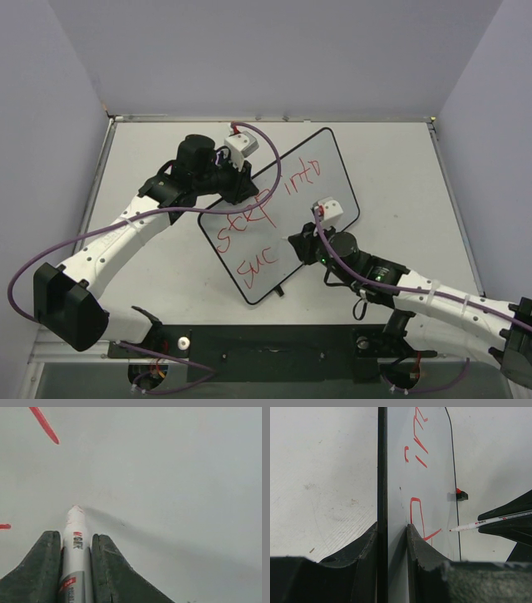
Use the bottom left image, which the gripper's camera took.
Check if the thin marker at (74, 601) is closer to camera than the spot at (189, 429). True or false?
true
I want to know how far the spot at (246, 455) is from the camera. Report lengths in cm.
about 18.7 cm
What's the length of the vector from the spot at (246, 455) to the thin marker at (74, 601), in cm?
about 11.4 cm
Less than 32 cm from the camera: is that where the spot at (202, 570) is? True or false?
true
